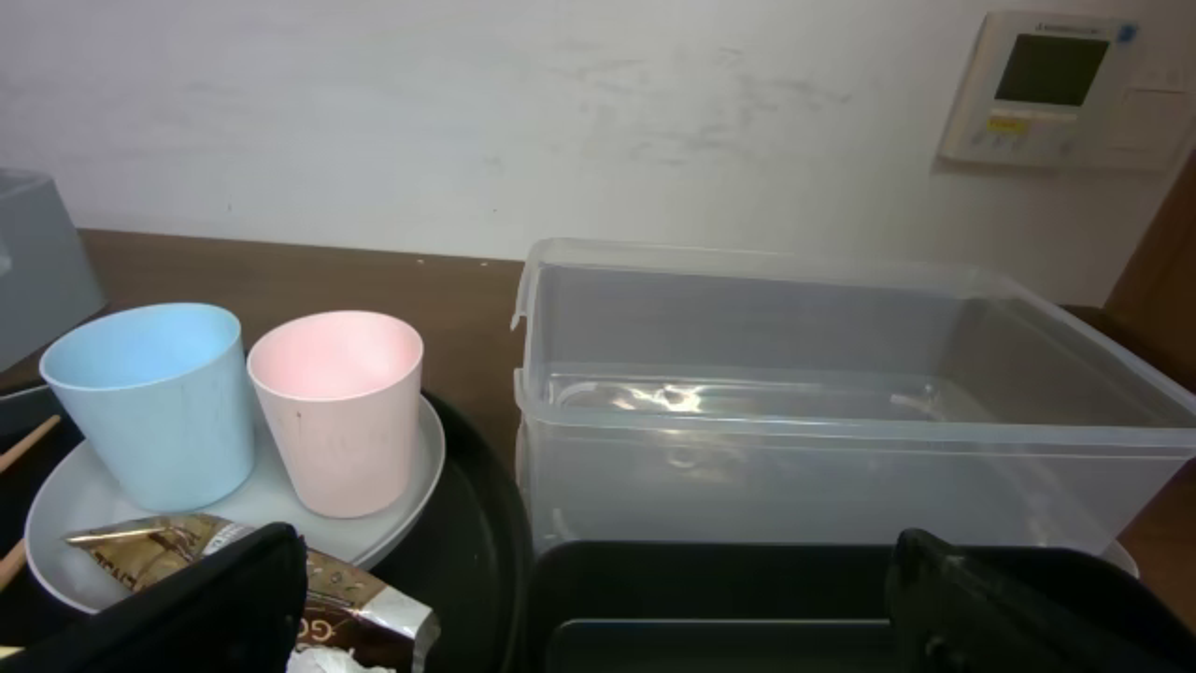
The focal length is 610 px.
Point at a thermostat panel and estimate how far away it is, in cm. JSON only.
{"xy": [1056, 85], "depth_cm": 53.1}
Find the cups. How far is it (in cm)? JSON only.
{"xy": [337, 412], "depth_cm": 24.6}
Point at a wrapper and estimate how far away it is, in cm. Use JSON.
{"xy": [346, 602], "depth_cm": 20.9}
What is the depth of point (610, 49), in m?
0.528
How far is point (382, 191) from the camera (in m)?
0.591
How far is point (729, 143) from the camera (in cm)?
56.8
